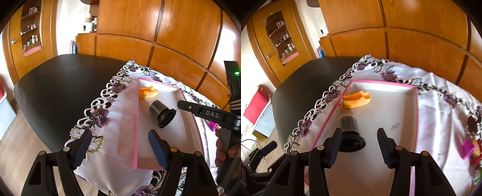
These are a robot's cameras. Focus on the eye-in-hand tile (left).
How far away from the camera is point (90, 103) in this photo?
0.255 m

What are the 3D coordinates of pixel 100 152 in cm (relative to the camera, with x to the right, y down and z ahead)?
(-3.8, 9.2, 16.4)

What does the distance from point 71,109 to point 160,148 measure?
0.233 metres

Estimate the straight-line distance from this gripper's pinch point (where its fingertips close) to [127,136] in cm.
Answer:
7.5

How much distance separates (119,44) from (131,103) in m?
0.437

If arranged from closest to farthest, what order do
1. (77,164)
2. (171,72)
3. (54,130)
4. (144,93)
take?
(77,164), (54,130), (144,93), (171,72)

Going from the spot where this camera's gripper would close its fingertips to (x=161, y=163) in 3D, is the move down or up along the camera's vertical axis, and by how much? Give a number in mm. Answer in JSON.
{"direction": "down", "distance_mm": 18}

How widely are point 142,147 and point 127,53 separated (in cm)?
53.6

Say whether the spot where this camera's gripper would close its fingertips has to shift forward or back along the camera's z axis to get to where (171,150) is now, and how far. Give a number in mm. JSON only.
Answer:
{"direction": "back", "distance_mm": 62}

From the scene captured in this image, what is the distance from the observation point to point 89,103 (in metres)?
0.254

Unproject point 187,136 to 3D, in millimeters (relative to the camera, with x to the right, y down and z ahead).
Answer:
(192, 89, 203)

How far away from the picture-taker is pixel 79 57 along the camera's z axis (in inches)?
21.37

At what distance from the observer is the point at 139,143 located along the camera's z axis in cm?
18.6

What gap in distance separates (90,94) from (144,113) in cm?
17.1

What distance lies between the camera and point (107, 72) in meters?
0.398

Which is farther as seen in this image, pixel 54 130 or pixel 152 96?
pixel 152 96

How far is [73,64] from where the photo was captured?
441mm

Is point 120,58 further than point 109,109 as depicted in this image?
Yes

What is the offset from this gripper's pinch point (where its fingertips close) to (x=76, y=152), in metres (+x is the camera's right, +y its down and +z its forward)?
(-0.037, 0.006, -0.063)

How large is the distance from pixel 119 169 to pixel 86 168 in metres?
0.062

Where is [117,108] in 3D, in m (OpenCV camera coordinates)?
(-0.008, 0.009, 0.250)

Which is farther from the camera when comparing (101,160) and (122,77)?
(122,77)

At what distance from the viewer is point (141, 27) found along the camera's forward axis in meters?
0.375

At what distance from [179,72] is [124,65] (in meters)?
0.346

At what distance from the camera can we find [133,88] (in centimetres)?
32.2

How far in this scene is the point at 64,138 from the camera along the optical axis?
0.560ft

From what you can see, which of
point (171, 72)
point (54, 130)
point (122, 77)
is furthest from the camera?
point (171, 72)
